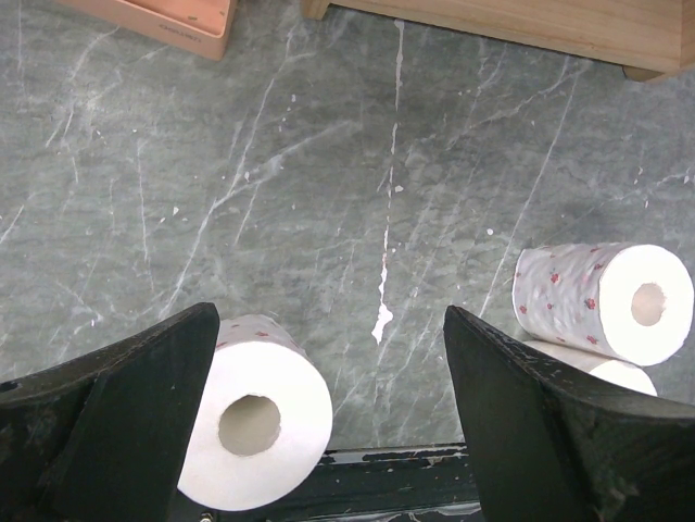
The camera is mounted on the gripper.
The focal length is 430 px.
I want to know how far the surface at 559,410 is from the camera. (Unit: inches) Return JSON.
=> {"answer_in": 2.7}
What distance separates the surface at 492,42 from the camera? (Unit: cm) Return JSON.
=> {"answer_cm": 44.2}
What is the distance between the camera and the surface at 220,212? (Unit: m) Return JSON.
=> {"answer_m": 0.368}
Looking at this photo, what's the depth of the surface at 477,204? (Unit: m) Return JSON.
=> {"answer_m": 0.442}
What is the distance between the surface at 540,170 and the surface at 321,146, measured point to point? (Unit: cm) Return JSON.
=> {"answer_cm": 24.6}
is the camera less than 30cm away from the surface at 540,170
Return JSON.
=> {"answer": false}
